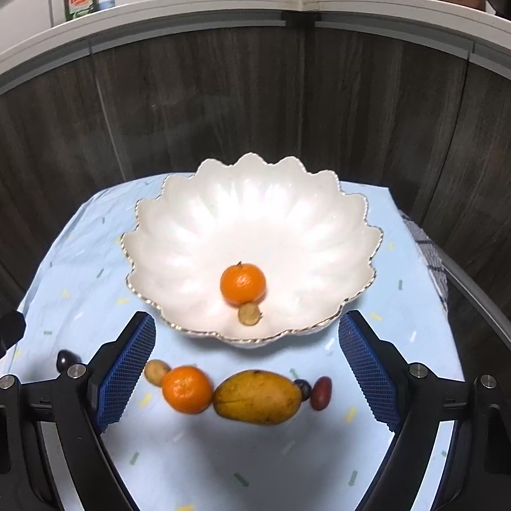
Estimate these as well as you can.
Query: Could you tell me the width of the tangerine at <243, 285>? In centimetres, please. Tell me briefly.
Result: It measures about 4.6 centimetres.
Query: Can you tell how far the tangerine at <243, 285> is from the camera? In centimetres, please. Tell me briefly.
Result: The depth is 26.7 centimetres.
